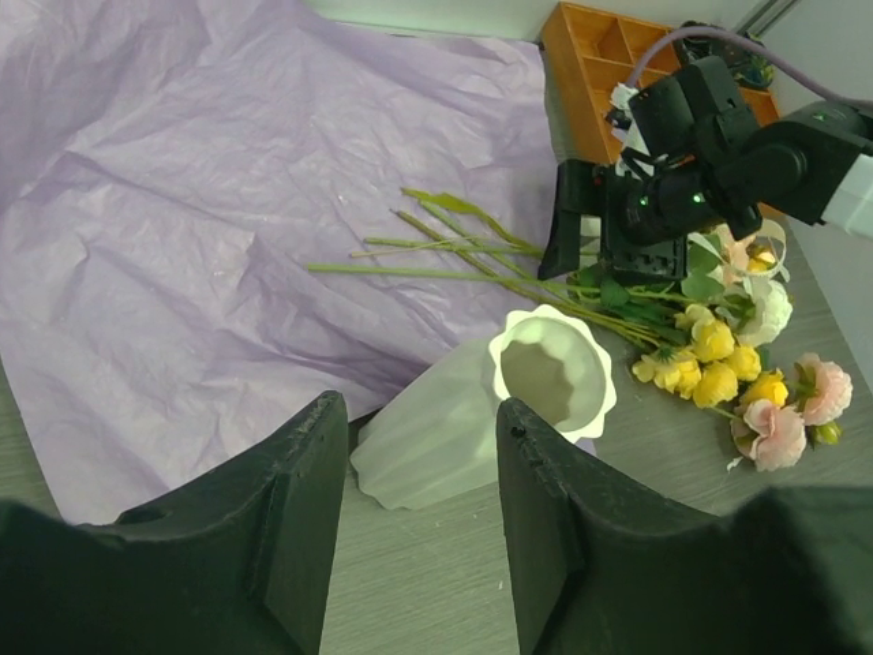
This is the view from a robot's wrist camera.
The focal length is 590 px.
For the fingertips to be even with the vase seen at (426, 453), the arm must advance 0.087 meters.
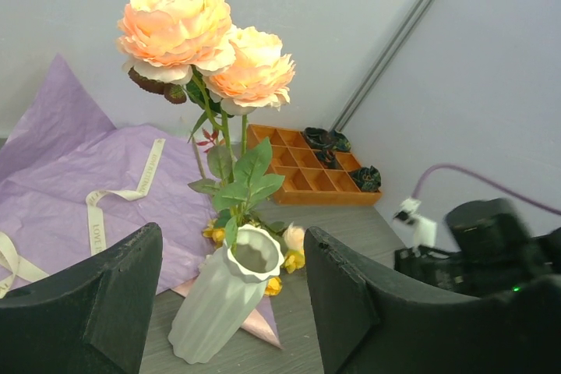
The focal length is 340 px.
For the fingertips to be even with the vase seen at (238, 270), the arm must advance 0.077 meters.
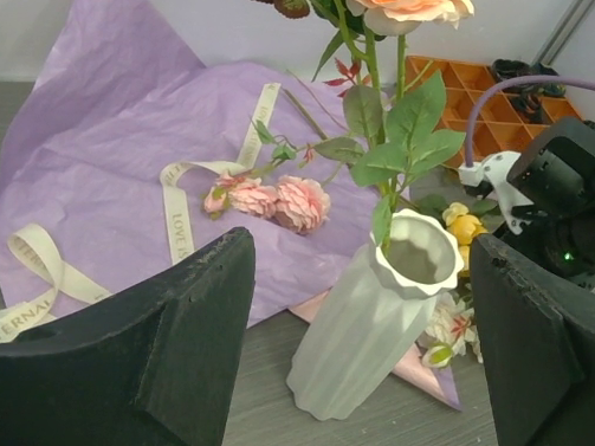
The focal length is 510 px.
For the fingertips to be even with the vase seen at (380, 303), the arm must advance 0.080 meters.
